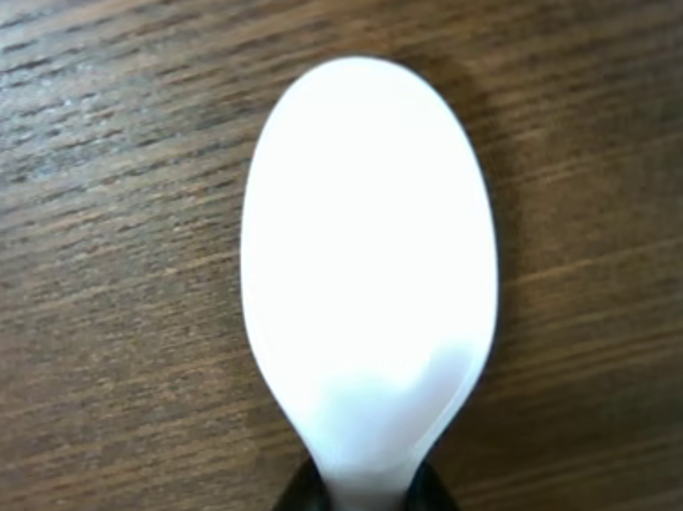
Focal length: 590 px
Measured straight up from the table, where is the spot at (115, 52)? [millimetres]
It's 0 mm up.

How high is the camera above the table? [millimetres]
It's 78 mm up.

